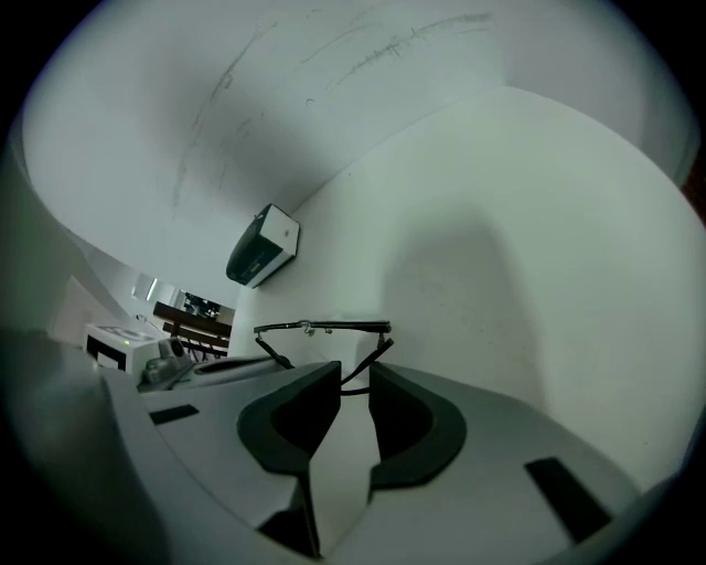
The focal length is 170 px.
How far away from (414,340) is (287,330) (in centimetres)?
17.5

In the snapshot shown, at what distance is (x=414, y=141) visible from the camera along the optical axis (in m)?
0.200

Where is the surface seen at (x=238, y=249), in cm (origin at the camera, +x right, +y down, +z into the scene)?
(-21.1, -5.8, 26.1)

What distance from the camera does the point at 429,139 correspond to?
181 millimetres

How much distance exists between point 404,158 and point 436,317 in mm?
219

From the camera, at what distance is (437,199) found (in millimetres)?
143

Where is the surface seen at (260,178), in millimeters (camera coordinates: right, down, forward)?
(-205, -225, 296)

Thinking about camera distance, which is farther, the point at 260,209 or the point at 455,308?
the point at 260,209

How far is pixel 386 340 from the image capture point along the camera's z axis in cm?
12.8

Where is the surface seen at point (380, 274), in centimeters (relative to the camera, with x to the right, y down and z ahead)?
(2.3, -0.7, 15.5)

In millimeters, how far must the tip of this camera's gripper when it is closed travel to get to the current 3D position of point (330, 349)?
57

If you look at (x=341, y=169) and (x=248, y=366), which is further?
(x=341, y=169)

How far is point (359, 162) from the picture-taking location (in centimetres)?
27.3

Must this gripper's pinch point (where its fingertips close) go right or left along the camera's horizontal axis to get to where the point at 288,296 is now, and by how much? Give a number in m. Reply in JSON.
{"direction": "left", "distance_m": 0.098}

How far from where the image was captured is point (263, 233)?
23.0 cm

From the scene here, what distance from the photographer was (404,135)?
0.732 feet

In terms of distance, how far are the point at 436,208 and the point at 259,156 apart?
1.122 feet

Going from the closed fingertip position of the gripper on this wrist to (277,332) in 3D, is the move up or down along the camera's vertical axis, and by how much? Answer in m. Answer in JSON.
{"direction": "down", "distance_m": 0.024}

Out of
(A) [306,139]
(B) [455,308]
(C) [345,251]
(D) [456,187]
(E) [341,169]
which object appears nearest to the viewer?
(B) [455,308]

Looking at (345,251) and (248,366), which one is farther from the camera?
(345,251)

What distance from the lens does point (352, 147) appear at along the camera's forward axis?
26.3 centimetres

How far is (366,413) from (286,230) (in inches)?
11.28

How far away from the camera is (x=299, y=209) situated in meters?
0.363

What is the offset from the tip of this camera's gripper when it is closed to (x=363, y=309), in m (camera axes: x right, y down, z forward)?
(0.014, -0.027, 0.045)

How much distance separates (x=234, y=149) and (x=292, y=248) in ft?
0.813

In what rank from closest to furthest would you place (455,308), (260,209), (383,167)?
(455,308) → (383,167) → (260,209)

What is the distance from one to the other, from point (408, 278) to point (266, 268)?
0.259 m
